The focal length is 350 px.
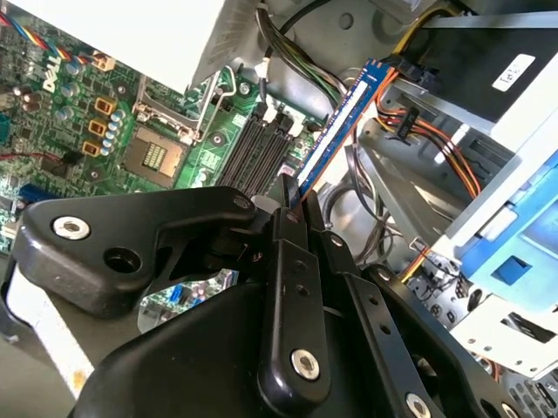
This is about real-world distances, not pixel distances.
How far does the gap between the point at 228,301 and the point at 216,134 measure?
0.662 ft

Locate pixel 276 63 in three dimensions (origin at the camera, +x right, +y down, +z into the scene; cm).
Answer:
(-0.1, -10.3, 24.4)

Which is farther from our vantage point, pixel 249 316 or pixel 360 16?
pixel 360 16

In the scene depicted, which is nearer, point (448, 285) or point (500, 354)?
point (500, 354)

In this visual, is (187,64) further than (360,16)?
No

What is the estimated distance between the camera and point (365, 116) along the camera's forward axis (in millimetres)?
223

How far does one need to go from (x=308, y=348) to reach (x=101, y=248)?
4.5cm

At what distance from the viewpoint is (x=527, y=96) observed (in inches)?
4.29

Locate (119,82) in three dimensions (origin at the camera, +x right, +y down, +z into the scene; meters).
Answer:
(-0.113, -0.090, 0.244)

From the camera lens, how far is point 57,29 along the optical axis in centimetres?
22.8

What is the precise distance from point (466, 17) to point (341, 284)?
154mm

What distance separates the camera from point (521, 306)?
0.447ft

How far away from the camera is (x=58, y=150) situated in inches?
10.56

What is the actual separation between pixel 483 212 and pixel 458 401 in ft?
0.22

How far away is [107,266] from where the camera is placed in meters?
0.07

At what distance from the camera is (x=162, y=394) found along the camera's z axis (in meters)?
0.05

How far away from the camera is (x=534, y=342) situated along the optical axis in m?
0.16

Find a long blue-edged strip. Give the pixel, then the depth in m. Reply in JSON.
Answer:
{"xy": [336, 131], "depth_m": 0.144}
